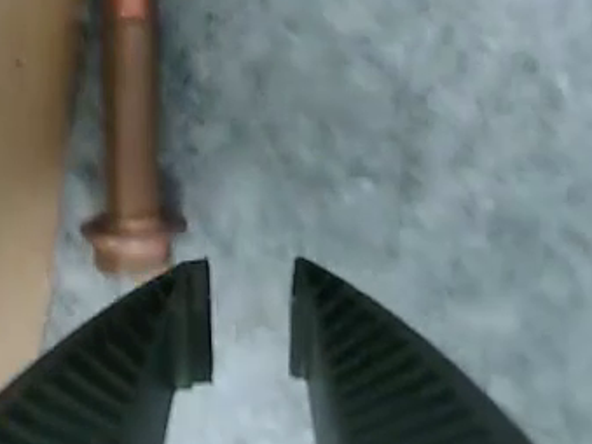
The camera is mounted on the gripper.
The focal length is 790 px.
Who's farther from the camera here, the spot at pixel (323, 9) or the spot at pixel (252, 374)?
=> The spot at pixel (252, 374).
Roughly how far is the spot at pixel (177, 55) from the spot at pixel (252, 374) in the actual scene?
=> ~6.8 cm.
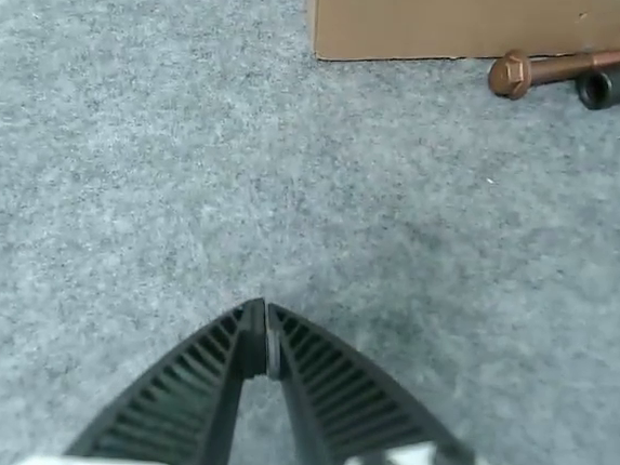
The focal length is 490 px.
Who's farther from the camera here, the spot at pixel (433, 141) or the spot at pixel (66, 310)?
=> The spot at pixel (433, 141).
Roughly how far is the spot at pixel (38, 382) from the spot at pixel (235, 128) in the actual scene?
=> ~12.5 cm.
